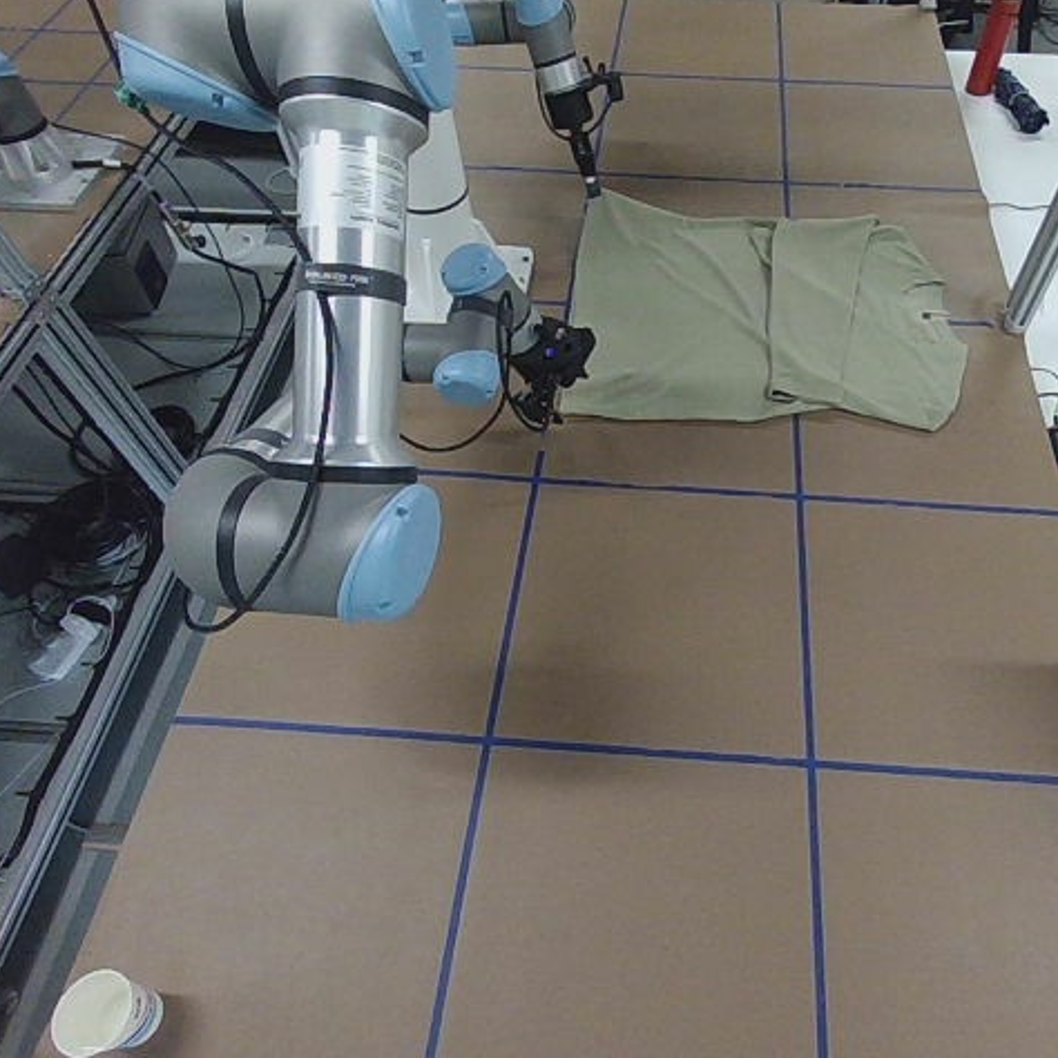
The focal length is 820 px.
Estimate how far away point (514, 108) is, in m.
1.849
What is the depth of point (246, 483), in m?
0.682
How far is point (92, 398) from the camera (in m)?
1.708
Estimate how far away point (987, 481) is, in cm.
125.4
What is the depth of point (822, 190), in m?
1.677
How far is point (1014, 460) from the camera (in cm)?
127.4
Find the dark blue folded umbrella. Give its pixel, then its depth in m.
(1012, 97), 2.018 m
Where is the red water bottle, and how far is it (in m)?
(992, 47), 1.991 m
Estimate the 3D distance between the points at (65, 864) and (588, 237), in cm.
168.2
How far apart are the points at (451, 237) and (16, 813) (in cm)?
147.3
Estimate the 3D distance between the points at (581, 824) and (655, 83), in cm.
167.2
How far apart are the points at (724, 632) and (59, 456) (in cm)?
200.5
